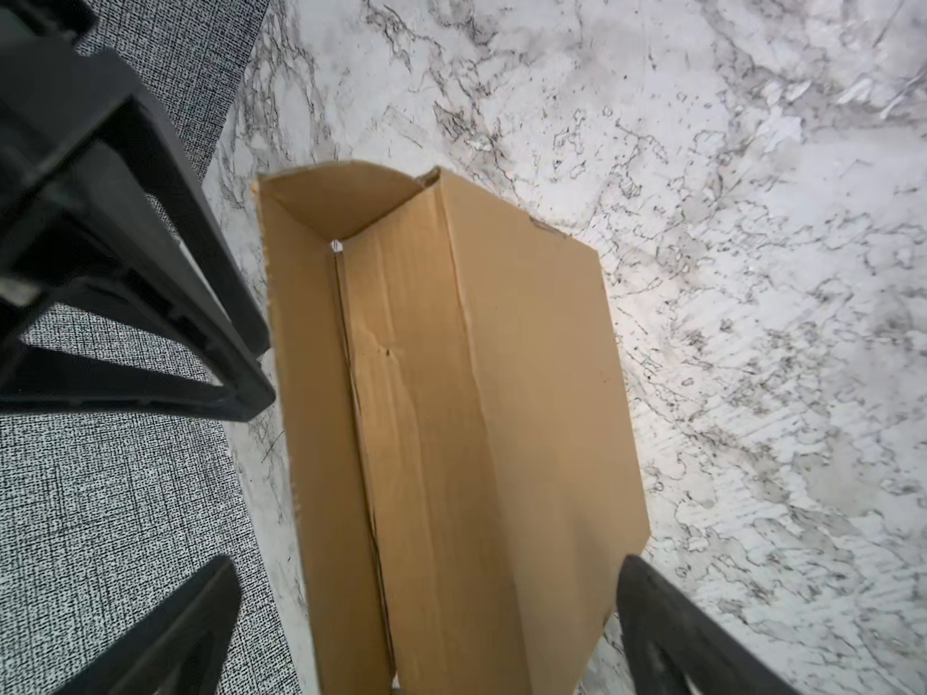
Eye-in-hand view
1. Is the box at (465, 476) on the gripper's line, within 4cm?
yes
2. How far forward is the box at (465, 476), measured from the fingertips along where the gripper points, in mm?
about 21mm
